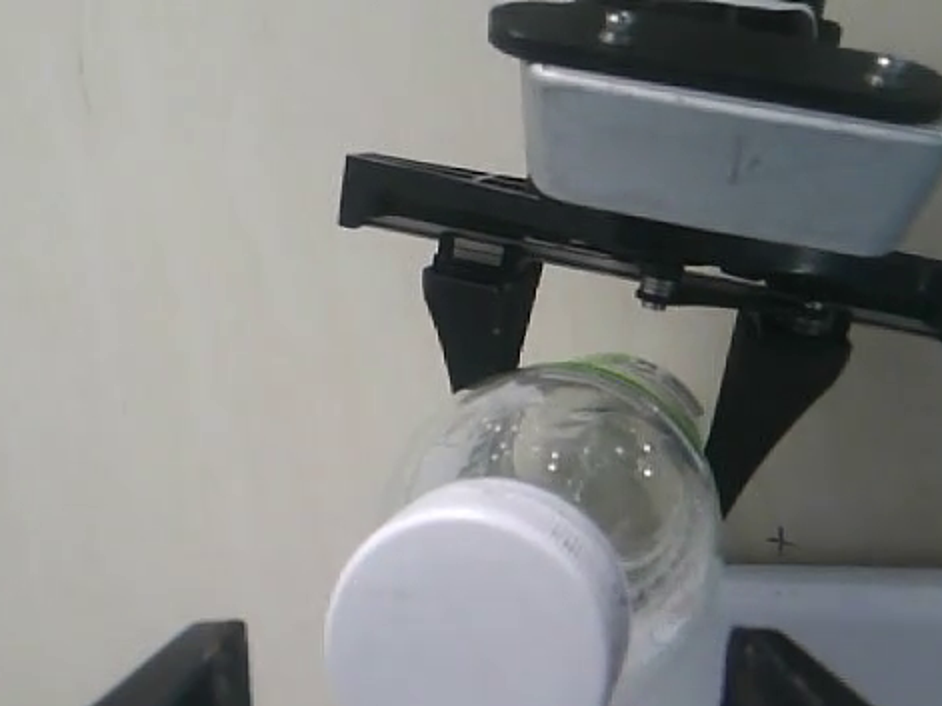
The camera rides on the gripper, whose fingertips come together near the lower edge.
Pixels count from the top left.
Can you tell me how I should move the hand, sideways, vertically and forward or back, to get to the bottle cap?
left by 3 millimeters, up by 5 millimeters and forward by 6 millimeters
